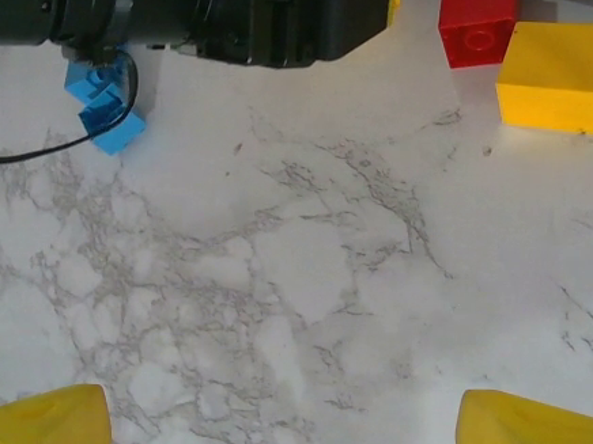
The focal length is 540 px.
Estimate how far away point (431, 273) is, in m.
0.230
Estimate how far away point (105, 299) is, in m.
0.307
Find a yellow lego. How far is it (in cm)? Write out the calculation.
Location: (562, 75)
Edge pixels: (556, 129), (568, 25)
Apparent size = sqrt((568 - 556)^2 + (129 - 25)^2) = 105 px
Real size: about 4.2 cm
Distance from the camera = focal length * real size / apparent size = 540 * 4.2 / 105 = 21.6 cm
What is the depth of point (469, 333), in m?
0.214
